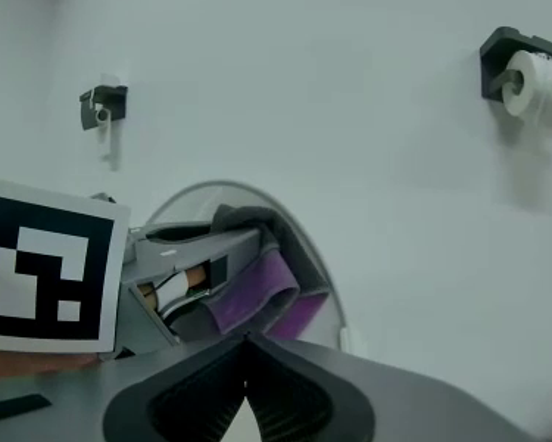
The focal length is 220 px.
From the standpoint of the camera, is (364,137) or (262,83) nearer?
(364,137)

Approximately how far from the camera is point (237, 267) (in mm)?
162

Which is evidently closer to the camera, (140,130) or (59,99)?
(140,130)

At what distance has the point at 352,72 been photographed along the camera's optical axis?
369 mm

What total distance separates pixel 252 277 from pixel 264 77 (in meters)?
0.43

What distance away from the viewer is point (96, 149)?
70.1 cm

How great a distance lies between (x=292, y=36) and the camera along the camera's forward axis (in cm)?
38.8

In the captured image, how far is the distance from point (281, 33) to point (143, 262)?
513 mm

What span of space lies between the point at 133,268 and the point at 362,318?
48.8 centimetres

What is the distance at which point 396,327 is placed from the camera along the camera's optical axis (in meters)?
0.44

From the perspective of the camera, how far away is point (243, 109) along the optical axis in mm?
462

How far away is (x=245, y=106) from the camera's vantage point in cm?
45.9

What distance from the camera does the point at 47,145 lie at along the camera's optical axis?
0.91 meters

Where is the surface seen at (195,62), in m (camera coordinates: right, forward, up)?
(-0.197, 0.477, 0.409)

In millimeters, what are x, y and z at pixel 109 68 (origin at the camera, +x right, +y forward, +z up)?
(-601, 599, 580)

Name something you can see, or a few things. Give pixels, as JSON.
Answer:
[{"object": "cloth", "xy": [259, 286]}, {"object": "lid", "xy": [218, 198]}, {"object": "toilet roll", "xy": [539, 87]}]

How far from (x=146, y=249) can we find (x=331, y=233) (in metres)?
0.38

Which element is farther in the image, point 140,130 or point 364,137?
point 140,130
